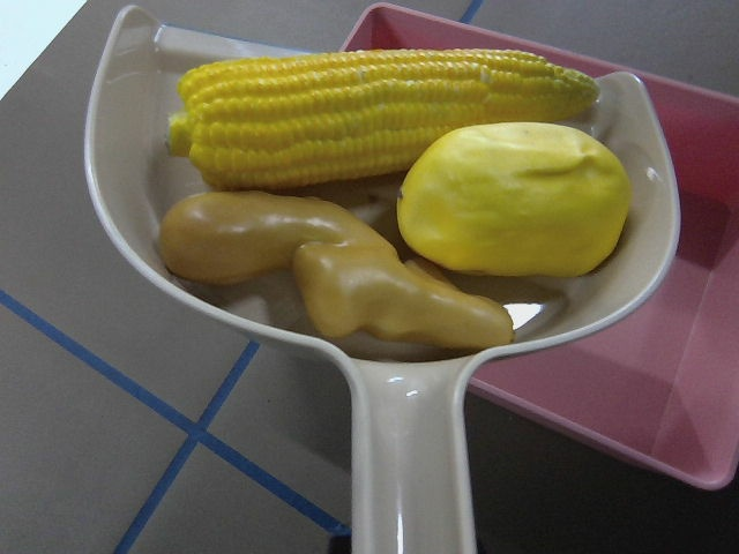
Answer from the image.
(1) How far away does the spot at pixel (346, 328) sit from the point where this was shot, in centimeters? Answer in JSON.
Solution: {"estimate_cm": 18.1}
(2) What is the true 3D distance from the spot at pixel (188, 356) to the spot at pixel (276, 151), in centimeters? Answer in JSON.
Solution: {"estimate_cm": 30.3}
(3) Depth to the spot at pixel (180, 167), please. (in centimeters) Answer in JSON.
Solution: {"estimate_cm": 20.7}
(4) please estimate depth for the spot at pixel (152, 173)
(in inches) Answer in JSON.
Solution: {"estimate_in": 8.2}
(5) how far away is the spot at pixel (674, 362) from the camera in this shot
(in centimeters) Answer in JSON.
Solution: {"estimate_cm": 38.8}
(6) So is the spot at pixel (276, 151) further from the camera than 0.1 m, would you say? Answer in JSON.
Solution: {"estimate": true}
